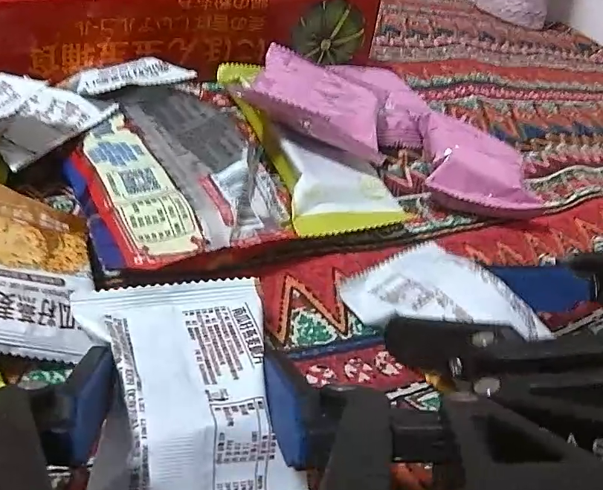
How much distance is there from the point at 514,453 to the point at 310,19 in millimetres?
323

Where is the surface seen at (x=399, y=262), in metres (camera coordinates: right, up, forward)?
(0.040, -0.007, 0.226)

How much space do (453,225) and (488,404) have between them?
0.619ft

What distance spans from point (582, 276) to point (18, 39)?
321 millimetres

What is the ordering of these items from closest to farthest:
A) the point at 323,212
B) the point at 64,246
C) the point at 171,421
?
the point at 171,421 → the point at 64,246 → the point at 323,212

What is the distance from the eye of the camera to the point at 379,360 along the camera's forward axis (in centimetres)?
20.1

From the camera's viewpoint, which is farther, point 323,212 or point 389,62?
point 389,62

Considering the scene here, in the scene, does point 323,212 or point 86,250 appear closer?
point 86,250

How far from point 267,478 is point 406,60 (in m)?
0.41

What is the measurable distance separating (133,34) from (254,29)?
0.08 meters

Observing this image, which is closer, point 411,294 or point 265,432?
point 265,432

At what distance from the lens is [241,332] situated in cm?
16.0

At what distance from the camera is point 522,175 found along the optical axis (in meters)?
0.30

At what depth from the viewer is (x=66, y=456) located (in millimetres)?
93

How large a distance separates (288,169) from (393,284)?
76 millimetres

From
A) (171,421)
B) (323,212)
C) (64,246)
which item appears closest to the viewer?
(171,421)

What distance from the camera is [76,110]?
251mm

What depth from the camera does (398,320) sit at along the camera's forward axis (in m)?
0.19

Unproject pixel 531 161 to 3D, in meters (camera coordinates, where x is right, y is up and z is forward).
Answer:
(0.161, 0.055, 0.360)

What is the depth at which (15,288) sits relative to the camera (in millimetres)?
161

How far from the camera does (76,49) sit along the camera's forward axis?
0.30 metres

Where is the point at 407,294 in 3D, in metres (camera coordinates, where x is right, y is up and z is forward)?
(0.041, -0.019, 0.210)

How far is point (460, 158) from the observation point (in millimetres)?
280
